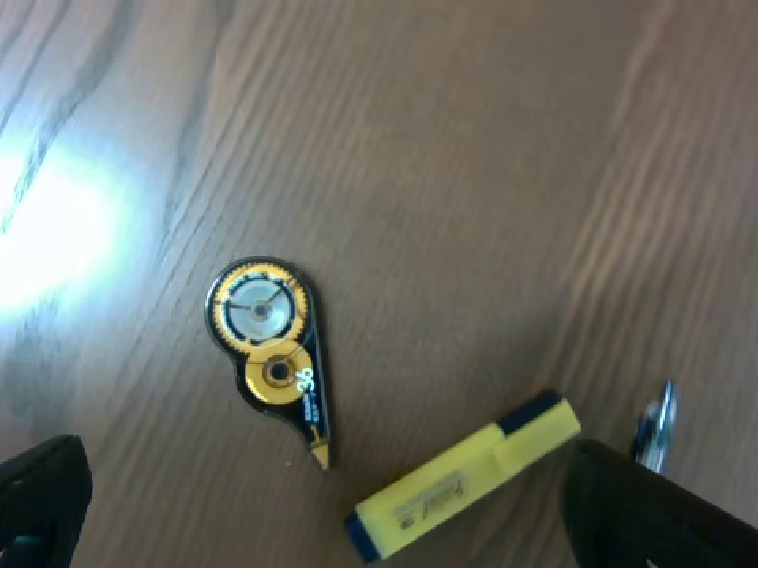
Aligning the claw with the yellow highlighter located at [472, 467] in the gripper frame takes 7 cm to the right and 10 cm down.
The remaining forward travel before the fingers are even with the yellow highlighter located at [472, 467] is 10 cm.
